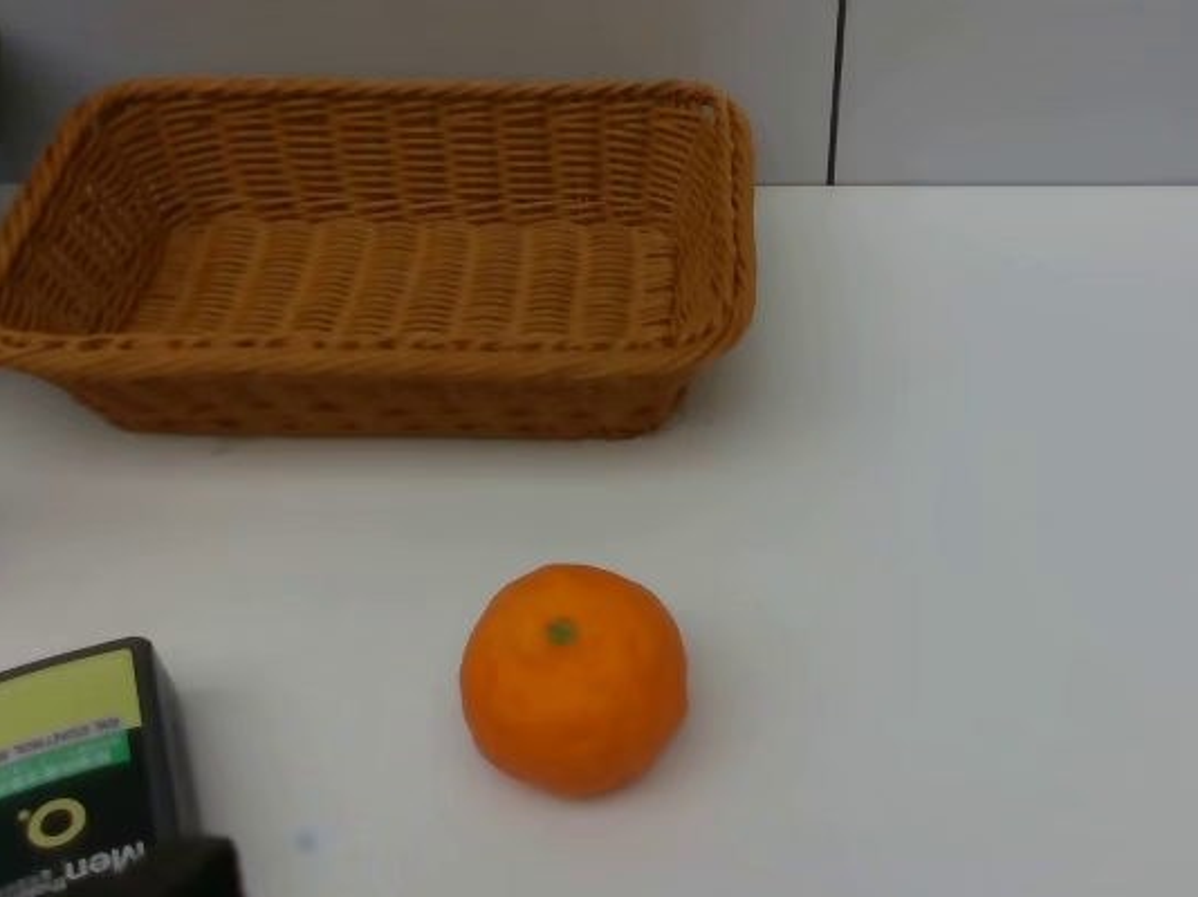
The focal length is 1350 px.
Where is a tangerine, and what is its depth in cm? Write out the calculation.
Position in the image: (573, 680)
Opposite edges: (524, 783), (626, 579)
Span in pixels = sqrt((626 - 524)^2 + (783 - 579)^2) = 228 px
Real span ≈ 7.1 cm
Distance from the camera = focal length * real span / span in pixels = 1350 * 7.1 / 228 = 42.0 cm
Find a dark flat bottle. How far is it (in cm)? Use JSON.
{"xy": [75, 774], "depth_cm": 40.4}
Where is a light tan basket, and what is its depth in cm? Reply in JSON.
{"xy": [380, 382], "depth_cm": 50.9}
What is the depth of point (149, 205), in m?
0.629
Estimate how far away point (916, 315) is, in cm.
61.7
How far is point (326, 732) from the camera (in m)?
0.457
